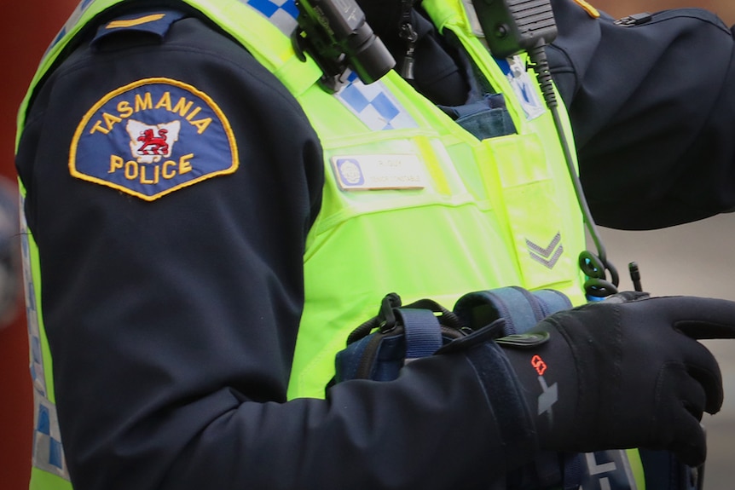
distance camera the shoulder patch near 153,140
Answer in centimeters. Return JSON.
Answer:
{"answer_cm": 98.0}
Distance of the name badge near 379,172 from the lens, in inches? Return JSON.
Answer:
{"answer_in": 41.9}
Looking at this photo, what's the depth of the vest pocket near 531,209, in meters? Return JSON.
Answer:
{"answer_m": 1.154}
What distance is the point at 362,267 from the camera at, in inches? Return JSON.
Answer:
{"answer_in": 41.1}
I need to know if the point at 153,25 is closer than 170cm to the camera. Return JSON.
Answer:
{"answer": true}
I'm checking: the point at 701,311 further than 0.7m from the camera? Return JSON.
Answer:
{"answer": true}
